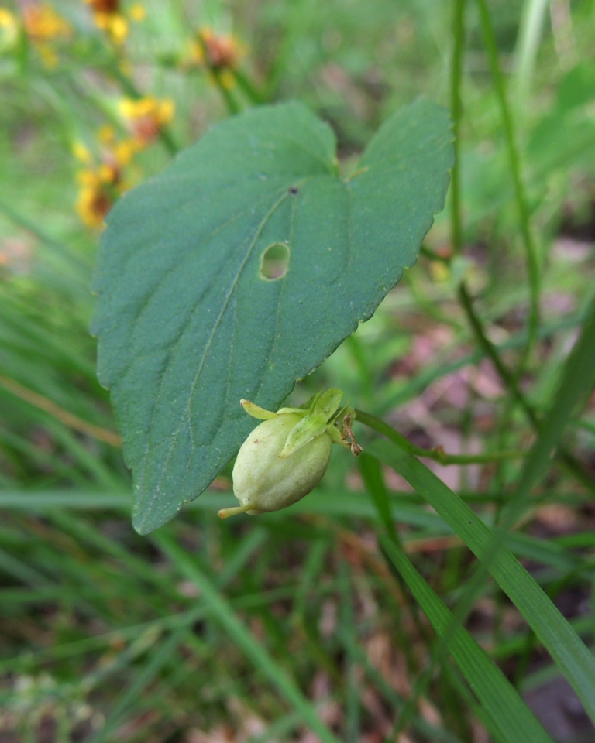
the depth at point (208, 318)?
1: 11.4 centimetres
2: 4.4 centimetres
3: 7.1 centimetres
4: 2.8 centimetres
Answer:
3
Depth estimate for the green leaf at (219, 286), please.
1: 7.4 centimetres
2: 4.3 centimetres
Answer:
1
From the camera, how far is the green seed capsule at (287, 453)?
1: 55.4 centimetres
2: 13.2 centimetres
3: 6.4 centimetres
4: 27.0 centimetres
Answer:
3
